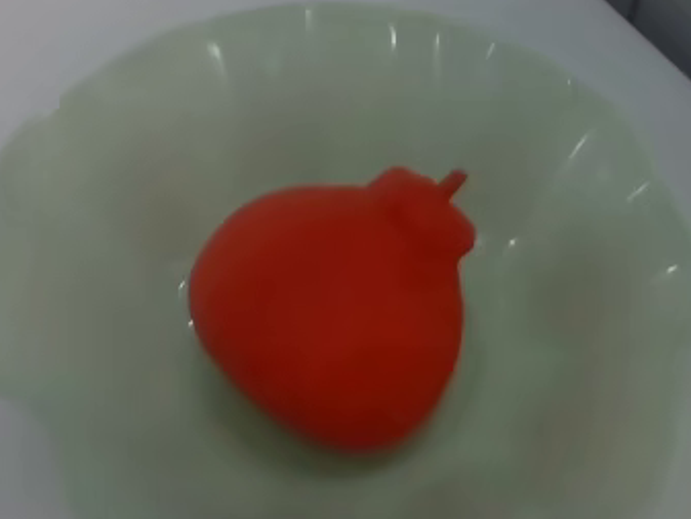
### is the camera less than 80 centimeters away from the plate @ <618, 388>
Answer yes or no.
Yes

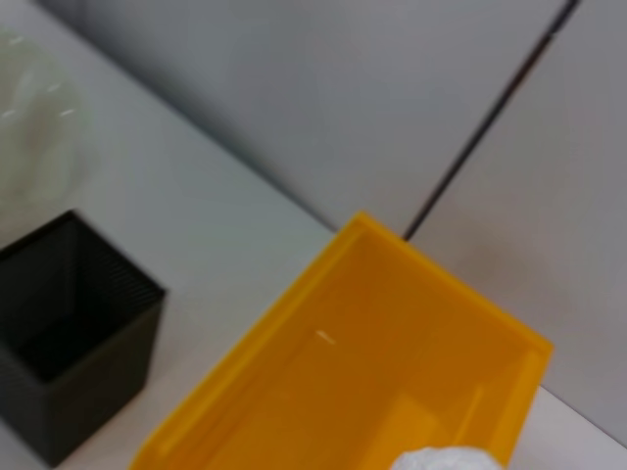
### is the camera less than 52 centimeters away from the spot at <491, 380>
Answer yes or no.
Yes

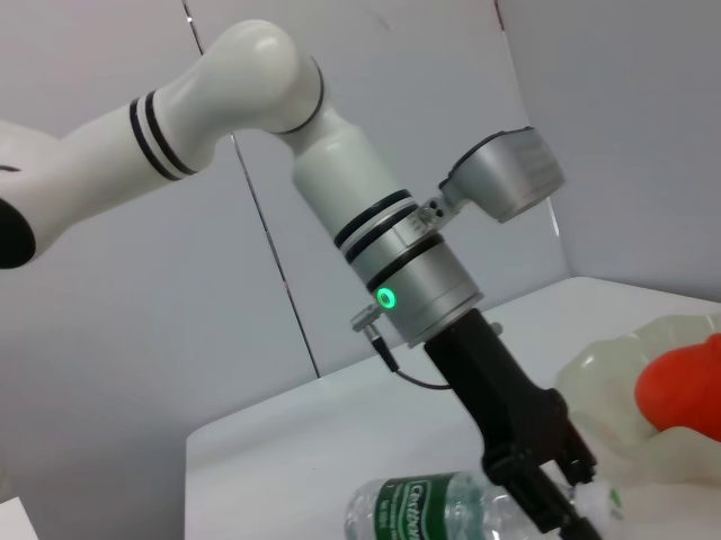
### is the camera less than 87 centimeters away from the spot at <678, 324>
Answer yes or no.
Yes

